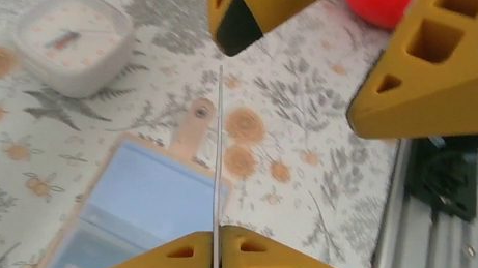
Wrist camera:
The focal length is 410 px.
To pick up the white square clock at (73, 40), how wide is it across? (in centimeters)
9.5 centimeters.
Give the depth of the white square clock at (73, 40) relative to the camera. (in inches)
14.2 inches.
